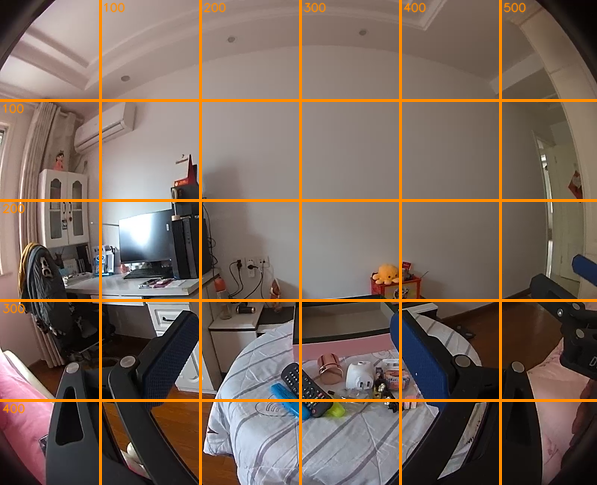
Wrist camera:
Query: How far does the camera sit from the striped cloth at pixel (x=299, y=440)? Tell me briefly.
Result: Approximately 24 cm.
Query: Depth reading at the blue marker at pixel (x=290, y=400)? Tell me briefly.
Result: Looks like 32 cm.
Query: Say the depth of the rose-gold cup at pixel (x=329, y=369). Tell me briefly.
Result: The camera is 38 cm from the rose-gold cup at pixel (x=329, y=369).
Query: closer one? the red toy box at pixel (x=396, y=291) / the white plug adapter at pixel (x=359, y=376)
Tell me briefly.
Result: The white plug adapter is the nearer one.
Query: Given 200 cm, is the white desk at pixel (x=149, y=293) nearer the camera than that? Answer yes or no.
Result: yes
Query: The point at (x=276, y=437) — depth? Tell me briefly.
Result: Maybe 25 cm.
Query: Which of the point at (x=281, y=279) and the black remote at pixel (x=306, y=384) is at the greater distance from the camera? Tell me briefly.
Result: That would be the point at (x=281, y=279).
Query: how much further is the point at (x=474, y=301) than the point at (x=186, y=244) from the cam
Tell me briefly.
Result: Something like 37 cm.
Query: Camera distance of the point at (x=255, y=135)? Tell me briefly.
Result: I'd estimate 154 cm.
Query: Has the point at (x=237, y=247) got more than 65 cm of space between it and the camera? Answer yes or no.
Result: yes
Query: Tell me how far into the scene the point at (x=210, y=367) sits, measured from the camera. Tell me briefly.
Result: 118 cm from the camera.
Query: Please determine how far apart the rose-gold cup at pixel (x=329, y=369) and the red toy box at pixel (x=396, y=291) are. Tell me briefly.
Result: It's about 120 cm.
